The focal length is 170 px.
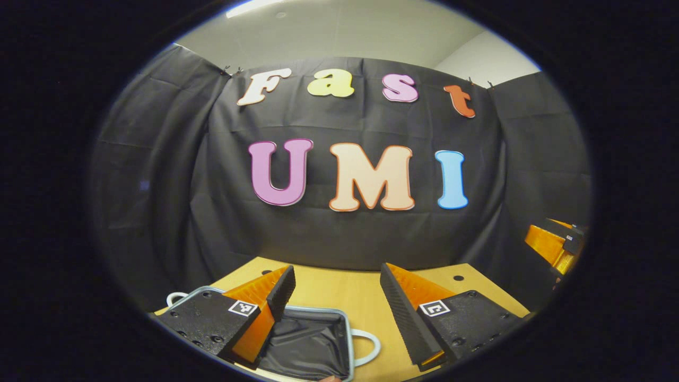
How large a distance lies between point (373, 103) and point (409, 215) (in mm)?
586

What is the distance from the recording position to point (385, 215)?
2.147 feet

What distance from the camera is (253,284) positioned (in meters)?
0.09

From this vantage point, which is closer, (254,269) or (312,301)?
(312,301)

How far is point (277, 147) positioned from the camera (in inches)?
26.38

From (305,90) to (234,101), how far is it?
41.7 centimetres

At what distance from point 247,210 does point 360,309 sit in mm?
661

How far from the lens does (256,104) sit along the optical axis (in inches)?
26.64

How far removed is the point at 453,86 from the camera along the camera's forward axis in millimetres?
626

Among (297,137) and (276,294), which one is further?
(297,137)

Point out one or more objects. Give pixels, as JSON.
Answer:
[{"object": "suitcase", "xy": [347, 340]}, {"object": "white loop handle", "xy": [372, 348]}]

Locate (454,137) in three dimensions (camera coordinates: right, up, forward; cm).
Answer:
(55.9, 31.5, 64.4)

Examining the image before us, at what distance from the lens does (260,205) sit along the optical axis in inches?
27.45

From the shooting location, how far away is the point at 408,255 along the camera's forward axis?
65.9cm

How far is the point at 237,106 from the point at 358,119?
0.65 meters

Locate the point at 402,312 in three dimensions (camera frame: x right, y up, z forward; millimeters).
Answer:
(37, -78, 71)

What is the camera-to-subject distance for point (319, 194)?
2.189 feet

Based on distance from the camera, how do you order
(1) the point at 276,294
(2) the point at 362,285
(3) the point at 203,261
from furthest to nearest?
(3) the point at 203,261 → (2) the point at 362,285 → (1) the point at 276,294
